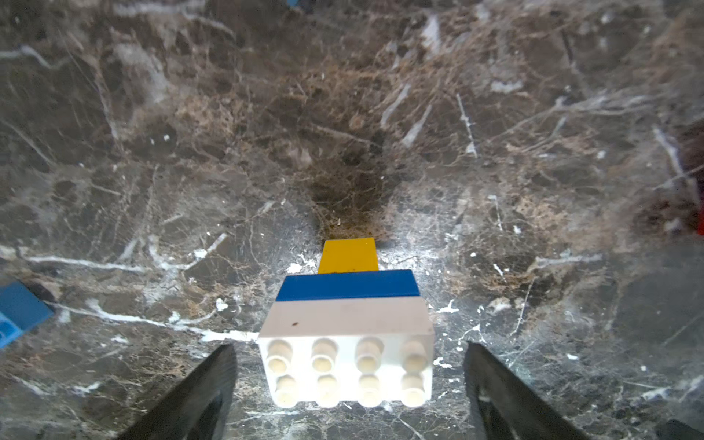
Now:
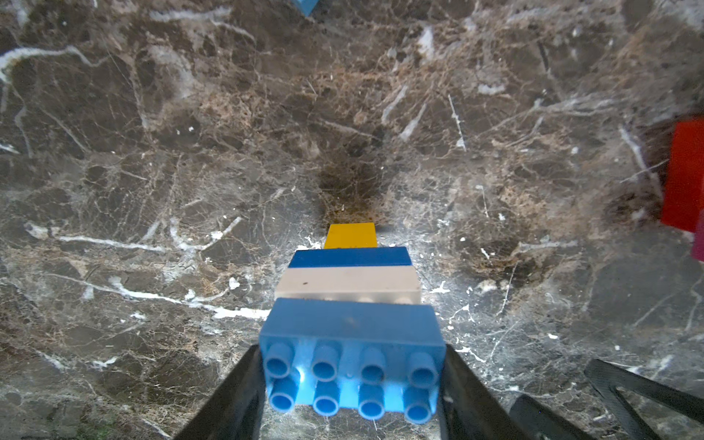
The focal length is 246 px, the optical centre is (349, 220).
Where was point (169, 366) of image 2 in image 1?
[156, 391]
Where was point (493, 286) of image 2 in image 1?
[507, 304]
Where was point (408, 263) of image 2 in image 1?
[416, 292]
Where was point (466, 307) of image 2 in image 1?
[477, 327]
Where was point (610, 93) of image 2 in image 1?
[644, 88]
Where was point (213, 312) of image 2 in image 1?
[201, 335]
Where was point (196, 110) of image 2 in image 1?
[171, 116]
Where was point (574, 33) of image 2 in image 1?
[604, 19]
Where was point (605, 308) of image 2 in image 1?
[631, 326]
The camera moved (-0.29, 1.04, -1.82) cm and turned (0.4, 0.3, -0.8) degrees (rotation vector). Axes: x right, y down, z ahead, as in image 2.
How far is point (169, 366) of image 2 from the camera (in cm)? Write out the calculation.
Match in image 1: (156, 391)
Lens distortion: small, but non-square pixels can throw off triangulation
Estimated depth ≈ 22.8 cm
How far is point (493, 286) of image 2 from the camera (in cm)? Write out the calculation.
Match in image 1: (507, 304)
Lens distortion: small
Corrected for the turn = (507, 304) rotated by (-0.4, -0.3, 0.8) degrees = (504, 308)
Parallax in y = 308 - 286 = 22 px
Pixels from centre = 308 - 220 = 88 px
Depth = (focal length · move down - pixels from centre · move ahead) / parallax = (246 · 1.04 - 88 · (-1.82)) / 22 = (255.84 - (-160.16)) / 22 = 416 / 22 = 18.9 cm
